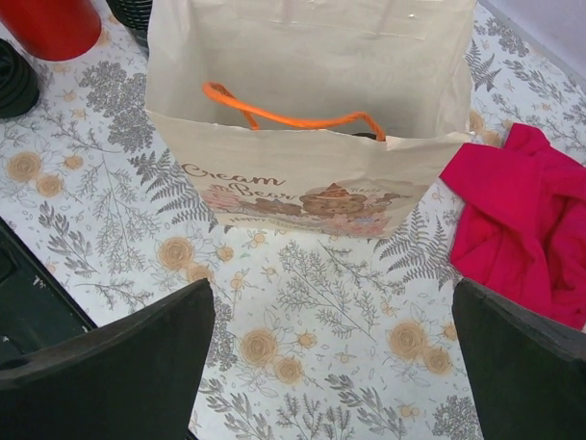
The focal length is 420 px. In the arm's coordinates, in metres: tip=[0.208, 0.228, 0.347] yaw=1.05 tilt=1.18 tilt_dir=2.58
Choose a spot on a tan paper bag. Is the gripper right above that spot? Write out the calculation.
Tan paper bag: at (318, 60)
Going straight down, the gripper lands at: (308, 342)
Error right in the image ≈ 0.000 m
Error up in the image ≈ 0.231 m
Image right, in the arm's axes = (cos(yaw), sin(yaw)) = (cos(1.05), sin(1.05)) = (0.498, 0.867)
Image up, in the arm's axes = (-sin(yaw), cos(yaw)) = (-0.867, 0.498)
Move = error right · image right + error up · image up = 0.000 · (0.498, 0.867) + 0.231 · (-0.867, 0.498) = (-0.200, 0.115) m
Goal = tip + move = (0.208, 0.228) + (-0.200, 0.115) = (0.008, 0.343) m
Distance to move = √((-0.200)² + 0.115²) = 0.231 m
Lined up (within 0.02 m)? 0.231 ≥ 0.02, so no
